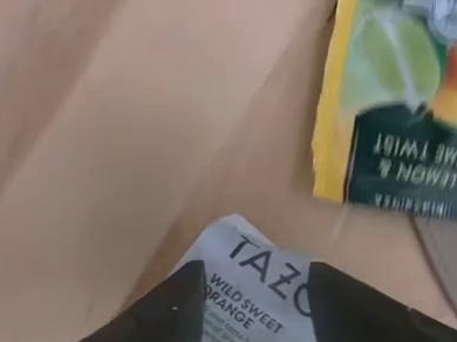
What's the left-right separation from the fingertips to the yellow-green packet at 432,105? Reply in plain English. Close to 4.0 centimeters to the right.
Estimate the sideways and vertical offset of the orange-and-white tea packet at 250,328 from the gripper's line of sight. Reply in plain English. 0.3 centimeters to the left and 0.8 centimeters down in the gripper frame.
Homework: given the wrist camera view, must the robot's hand move up or down to point directly at the yellow-green packet at 432,105? Reply in plain English. Up, toward the yellow-green packet at 432,105.
